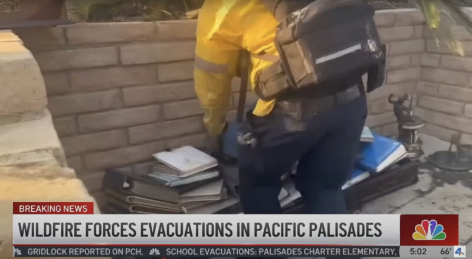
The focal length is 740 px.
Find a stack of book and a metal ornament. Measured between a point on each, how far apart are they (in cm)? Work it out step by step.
Stack of book: pixel (169, 186), depth ≈ 301.7 cm
Metal ornament: pixel (407, 125), depth ≈ 325.0 cm
Gap in the image plane ≈ 105.8 cm
Depth gap = 325.0 - 301.7 = 23.3 cm
Total distance = √(gap in the image plane² + depth gap²) = √(105.8² + 23.3²) = 108.3 cm
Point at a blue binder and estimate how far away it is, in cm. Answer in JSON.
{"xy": [381, 153], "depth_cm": 343.2}
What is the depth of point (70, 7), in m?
2.908
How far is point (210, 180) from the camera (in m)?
3.083
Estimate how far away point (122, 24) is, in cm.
290.0
